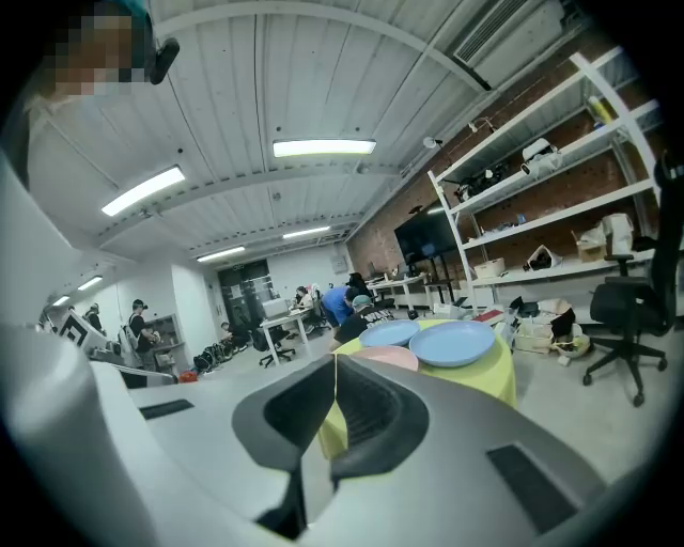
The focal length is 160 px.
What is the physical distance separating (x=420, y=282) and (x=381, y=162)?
2396 mm

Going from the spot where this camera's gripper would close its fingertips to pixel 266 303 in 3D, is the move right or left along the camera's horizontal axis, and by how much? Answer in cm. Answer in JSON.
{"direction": "left", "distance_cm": 100.5}

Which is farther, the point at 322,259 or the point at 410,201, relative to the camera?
the point at 322,259

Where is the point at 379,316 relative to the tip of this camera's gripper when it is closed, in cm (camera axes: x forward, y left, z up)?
(113.5, -33.6, -26.4)

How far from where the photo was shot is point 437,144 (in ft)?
5.65

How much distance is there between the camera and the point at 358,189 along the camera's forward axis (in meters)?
3.29

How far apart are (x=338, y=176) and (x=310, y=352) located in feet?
9.08

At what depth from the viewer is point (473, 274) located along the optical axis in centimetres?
157.5

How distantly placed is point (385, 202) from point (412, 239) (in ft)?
4.48

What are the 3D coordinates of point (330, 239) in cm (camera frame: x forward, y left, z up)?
(532.2, 26.2, 124.9)

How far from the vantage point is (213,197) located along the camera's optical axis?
1.86m

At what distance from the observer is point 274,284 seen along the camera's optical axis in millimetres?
4814

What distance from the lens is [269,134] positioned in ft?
4.70

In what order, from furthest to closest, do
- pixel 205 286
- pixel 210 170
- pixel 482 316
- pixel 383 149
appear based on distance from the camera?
1. pixel 205 286
2. pixel 383 149
3. pixel 210 170
4. pixel 482 316

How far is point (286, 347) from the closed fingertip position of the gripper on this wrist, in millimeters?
3487

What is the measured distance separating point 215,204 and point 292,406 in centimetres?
332.1

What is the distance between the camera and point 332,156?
6.962ft

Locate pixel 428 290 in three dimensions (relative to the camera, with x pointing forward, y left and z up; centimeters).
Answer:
(273.4, -164.3, -24.0)

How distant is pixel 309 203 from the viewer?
130.59 inches

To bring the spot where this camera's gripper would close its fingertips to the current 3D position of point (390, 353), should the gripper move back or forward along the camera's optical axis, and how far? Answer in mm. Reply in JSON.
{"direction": "forward", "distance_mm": 358}

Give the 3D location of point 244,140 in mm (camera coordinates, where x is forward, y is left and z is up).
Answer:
(1381, 1098, 1593)

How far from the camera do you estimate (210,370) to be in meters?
2.46

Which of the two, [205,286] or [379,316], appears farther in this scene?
[205,286]

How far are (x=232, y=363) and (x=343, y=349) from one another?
342.6cm

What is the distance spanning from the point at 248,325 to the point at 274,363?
0.80 metres

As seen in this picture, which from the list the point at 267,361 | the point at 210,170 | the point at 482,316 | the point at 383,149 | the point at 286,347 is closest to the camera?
the point at 482,316
